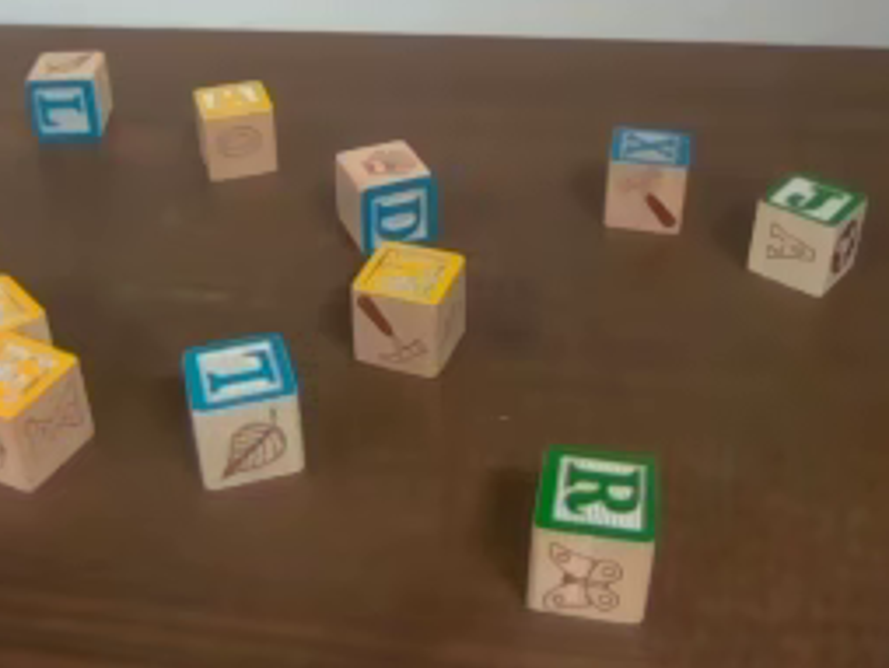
Pretend the robot grabs the small cube at (806, 232) and brings it to the block at (596, 508). Does the gripper carry it left or right in the frame?
Answer:
left
Image-space vertical direction needed to move the block at (596, 508) onto the small cube at (806, 232): up or down?
Answer:
up
Is the small cube at (806, 232) more than 0.087 meters wide? Reply YES or NO.
Answer:
NO
